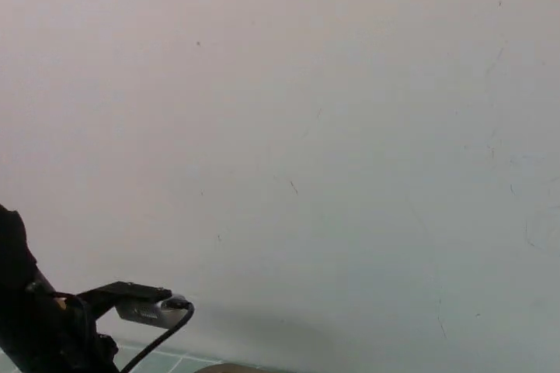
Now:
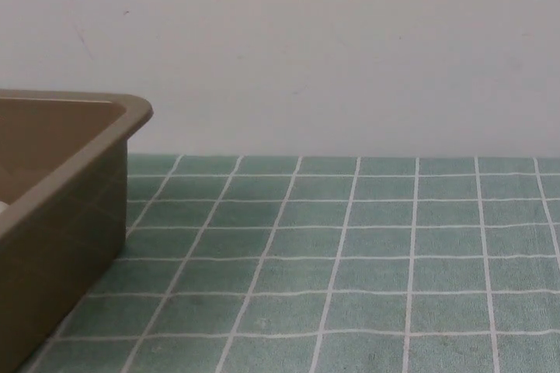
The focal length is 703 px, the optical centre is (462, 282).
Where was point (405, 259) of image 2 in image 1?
out of view
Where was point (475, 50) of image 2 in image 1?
out of view
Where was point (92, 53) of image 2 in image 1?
[447, 339]
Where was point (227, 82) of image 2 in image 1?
[548, 372]
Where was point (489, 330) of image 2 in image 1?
out of view
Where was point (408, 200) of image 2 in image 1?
out of view
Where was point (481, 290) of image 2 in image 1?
out of view
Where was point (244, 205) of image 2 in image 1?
out of view
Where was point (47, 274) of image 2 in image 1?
out of view
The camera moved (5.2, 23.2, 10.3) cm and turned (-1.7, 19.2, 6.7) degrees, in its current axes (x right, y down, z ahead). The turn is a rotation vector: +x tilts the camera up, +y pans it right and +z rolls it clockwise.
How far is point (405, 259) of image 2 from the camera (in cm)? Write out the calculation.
Same point in image 1: out of view, so can't triangulate
Depth ≈ 46.4 cm
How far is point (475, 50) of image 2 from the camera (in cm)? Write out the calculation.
Same point in image 1: out of view, so can't triangulate
Depth ≈ 55.5 cm
